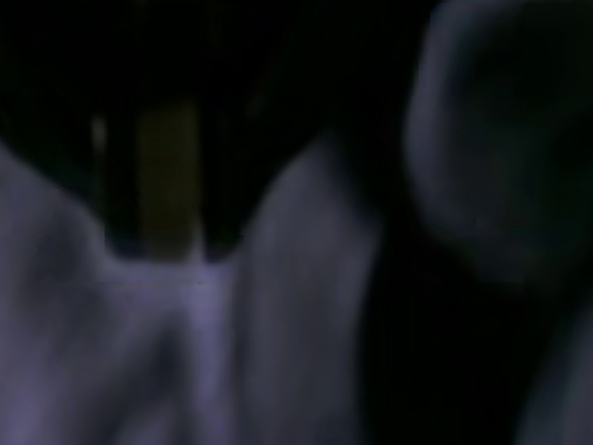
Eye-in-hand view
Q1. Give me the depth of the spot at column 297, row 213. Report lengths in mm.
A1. Estimated at 159 mm.

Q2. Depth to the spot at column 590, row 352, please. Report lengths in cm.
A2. 17.1 cm or so.

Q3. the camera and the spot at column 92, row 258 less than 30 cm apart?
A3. Yes.

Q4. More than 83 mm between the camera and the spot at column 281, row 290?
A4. Yes.

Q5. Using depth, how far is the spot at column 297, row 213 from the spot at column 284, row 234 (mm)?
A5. Roughly 5 mm in a straight line.

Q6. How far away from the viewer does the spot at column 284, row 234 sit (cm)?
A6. Maybe 15.9 cm.

